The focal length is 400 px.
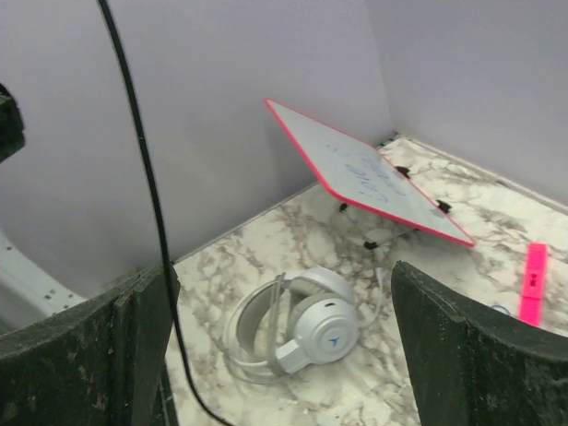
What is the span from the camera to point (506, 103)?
0.67m

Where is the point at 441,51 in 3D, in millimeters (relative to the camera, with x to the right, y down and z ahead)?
(300, -309, 753)

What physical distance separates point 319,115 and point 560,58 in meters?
0.52

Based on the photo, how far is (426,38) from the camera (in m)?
0.77

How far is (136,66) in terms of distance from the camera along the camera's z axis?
2.531 ft

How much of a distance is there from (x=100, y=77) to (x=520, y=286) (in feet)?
2.63

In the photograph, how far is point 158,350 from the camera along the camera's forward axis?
12.8 cm

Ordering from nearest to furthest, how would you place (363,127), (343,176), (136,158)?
(343,176)
(136,158)
(363,127)

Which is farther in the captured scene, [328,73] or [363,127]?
[363,127]

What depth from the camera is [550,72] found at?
1.863 ft

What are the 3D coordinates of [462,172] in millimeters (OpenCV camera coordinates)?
(375, -84, 827)

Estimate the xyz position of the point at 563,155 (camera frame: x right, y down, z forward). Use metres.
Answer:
(0.447, -0.092, 0.619)

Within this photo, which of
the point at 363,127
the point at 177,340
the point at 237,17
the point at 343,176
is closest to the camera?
the point at 343,176

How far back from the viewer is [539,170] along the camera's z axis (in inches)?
26.83

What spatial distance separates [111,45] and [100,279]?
525mm

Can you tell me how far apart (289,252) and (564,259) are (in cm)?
47.7

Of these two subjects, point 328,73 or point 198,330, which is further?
point 328,73

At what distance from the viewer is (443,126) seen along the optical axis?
86.8 cm

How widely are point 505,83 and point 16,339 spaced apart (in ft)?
2.47

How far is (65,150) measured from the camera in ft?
2.59

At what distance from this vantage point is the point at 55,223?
33.13 inches

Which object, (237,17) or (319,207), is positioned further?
(319,207)

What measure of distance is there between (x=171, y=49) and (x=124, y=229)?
0.40 metres
